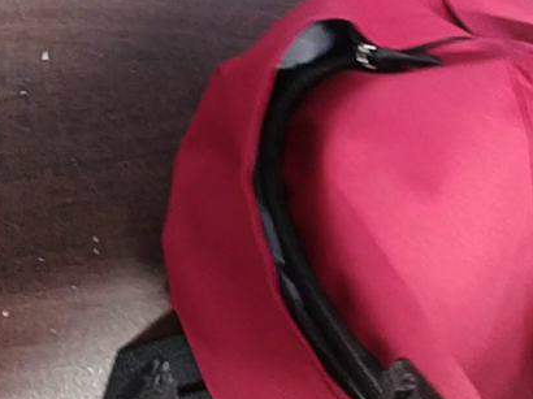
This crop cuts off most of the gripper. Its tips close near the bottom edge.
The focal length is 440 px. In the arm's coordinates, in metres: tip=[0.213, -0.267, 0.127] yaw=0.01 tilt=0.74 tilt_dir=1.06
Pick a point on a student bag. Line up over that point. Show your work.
Student bag: pixel (472, 195)
Going straight down, the gripper lands at: (178, 307)
Error right in the image: about 0.096 m
Error up in the image: about 0.049 m
Image right, in the arm's axes = (cos(yaw), sin(yaw)) = (cos(0.01), sin(0.01)) = (1.000, 0.010)
Image up, in the arm's axes = (-sin(yaw), cos(yaw)) = (-0.010, 1.000)
Move = error right * image right + error up * image up = 0.096 * (1.000, 0.010) + 0.049 * (-0.010, 1.000) = (0.096, 0.050) m
Target = tip + move = (0.213, -0.267) + (0.096, 0.050) = (0.309, -0.217) m
Length of the move = sqrt(0.096^2 + 0.050^2) = 0.108 m
Lined up before moving (within 0.02 m)? 0.108 >= 0.02, so no
